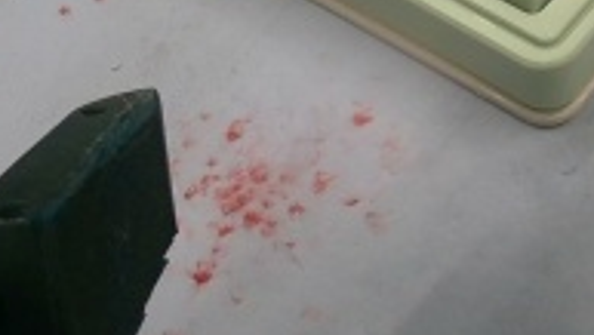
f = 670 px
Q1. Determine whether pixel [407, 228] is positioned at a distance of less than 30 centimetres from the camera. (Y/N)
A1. Y

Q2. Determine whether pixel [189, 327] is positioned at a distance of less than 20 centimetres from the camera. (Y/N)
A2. Y

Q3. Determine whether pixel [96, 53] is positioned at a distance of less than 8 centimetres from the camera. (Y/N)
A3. N

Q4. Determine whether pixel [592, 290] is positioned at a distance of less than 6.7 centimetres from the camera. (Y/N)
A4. N

